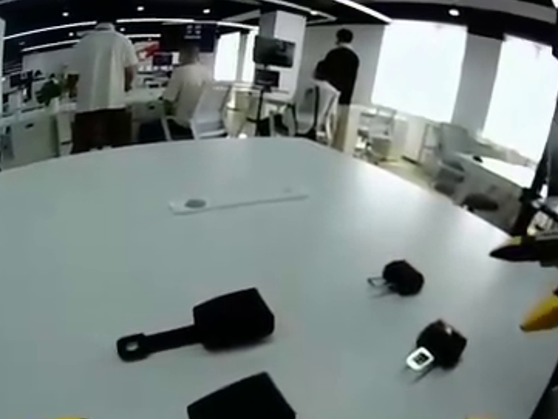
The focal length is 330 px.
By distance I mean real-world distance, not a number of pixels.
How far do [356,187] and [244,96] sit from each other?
3.840m

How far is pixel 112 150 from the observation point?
3.173 ft

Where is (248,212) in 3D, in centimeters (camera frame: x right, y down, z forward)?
(-5.6, 0.5, 59.8)

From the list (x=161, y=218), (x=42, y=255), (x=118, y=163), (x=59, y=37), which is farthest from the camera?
(x=59, y=37)

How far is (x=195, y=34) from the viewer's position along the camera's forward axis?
10.070 ft

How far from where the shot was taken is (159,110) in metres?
2.864

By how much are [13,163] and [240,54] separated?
4.743 m

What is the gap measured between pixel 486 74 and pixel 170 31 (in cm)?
406.8

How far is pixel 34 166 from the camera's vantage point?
805 mm

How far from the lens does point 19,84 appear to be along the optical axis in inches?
146.64

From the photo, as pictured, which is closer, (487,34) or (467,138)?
(467,138)

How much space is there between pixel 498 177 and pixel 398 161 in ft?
8.762

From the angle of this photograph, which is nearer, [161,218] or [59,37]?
[161,218]

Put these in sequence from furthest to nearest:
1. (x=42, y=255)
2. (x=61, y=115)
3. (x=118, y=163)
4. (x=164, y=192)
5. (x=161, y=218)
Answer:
(x=61, y=115), (x=118, y=163), (x=164, y=192), (x=161, y=218), (x=42, y=255)

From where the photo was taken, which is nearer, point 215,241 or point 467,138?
point 215,241

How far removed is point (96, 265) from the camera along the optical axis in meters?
0.393

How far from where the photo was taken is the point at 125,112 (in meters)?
2.506

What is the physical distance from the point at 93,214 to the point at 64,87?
9.858 feet

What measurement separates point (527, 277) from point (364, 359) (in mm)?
467

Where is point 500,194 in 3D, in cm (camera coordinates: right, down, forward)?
(169.6, -19.1, 212.0)

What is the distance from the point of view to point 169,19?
226.15 inches

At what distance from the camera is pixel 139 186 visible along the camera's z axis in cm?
67.7

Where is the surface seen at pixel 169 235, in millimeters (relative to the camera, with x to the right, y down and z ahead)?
(-170, 38, 489)
